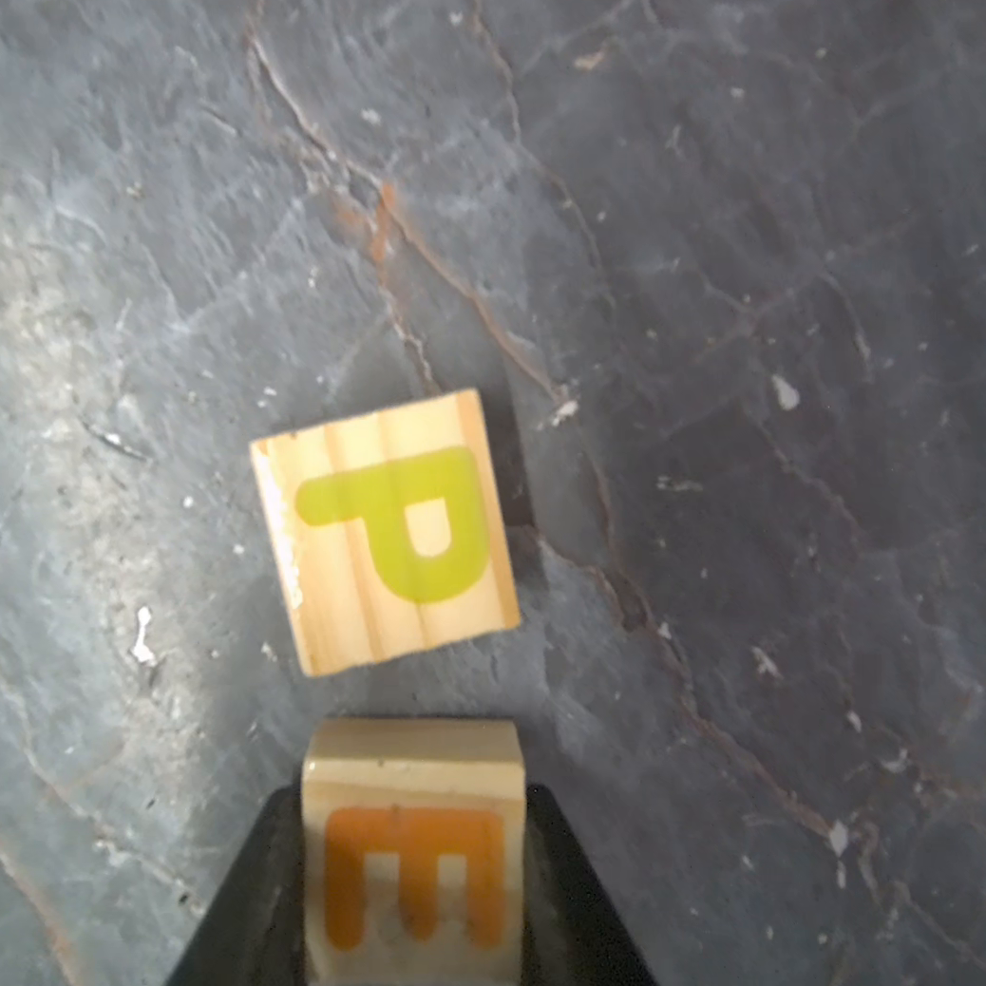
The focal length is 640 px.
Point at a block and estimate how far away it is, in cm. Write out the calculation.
Location: (375, 488)
Edges: (362, 416), (416, 651)
Apparent size = sqrt((416 - 362)**2 + (651 - 416)**2) = 241 px
Actual size ~ 3.0 cm
Distance = focal length * actual size / apparent size = 640 * 3.0 / 241 = 8.0 cm
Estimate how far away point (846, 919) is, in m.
0.112
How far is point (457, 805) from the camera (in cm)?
8.4
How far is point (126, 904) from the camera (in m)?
0.101
